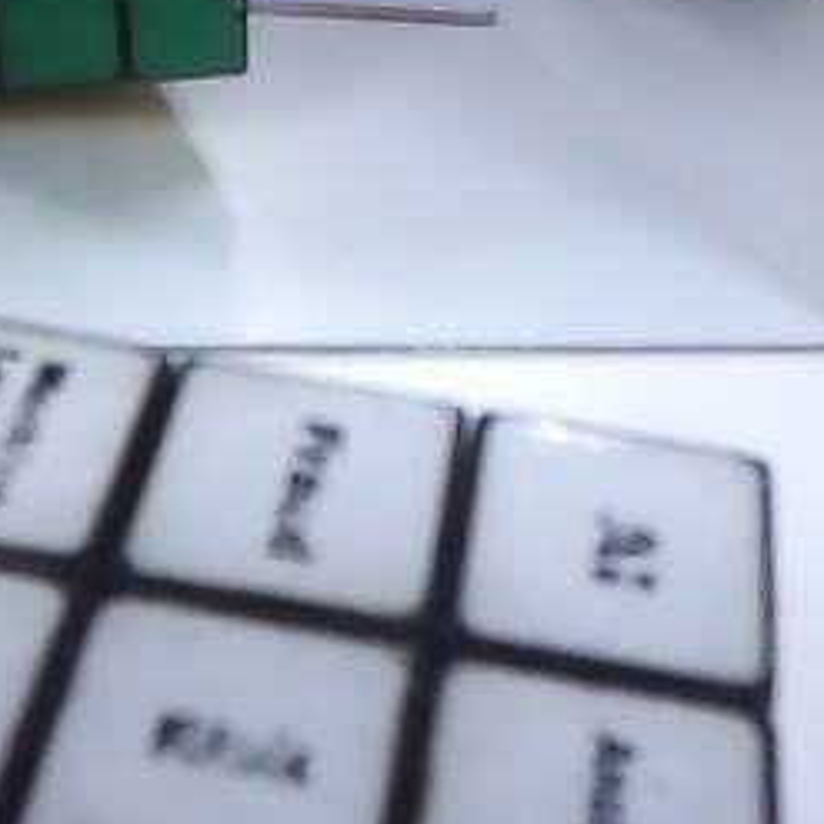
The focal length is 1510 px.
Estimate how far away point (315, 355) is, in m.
0.192
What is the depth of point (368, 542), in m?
0.087
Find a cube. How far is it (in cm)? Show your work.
Pixel: (188, 31)
Opposite edges: (127, 19), (240, 10)
Apparent size = sqrt((240 - 127)^2 + (19 - 10)^2) = 113 px
True size: about 1.6 cm
Distance = focal length * true size / apparent size = 1510 * 1.6 / 113 = 21.4 cm
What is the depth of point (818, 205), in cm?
24.1
